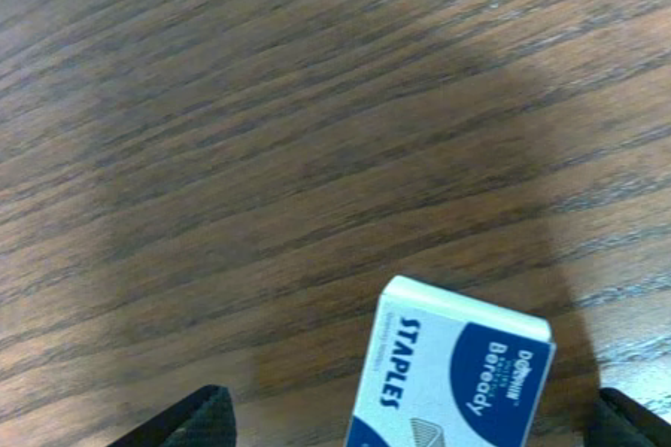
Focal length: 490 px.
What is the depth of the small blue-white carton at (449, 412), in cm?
8.5
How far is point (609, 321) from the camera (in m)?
0.094
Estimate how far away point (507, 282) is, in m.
0.095
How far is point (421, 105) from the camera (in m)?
0.093
